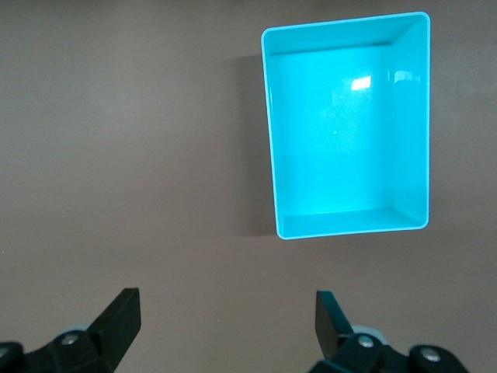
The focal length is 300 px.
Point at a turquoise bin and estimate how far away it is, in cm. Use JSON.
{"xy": [347, 81], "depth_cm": 53.4}
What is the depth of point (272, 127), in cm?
55.2
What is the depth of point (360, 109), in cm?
54.1
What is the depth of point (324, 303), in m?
0.13
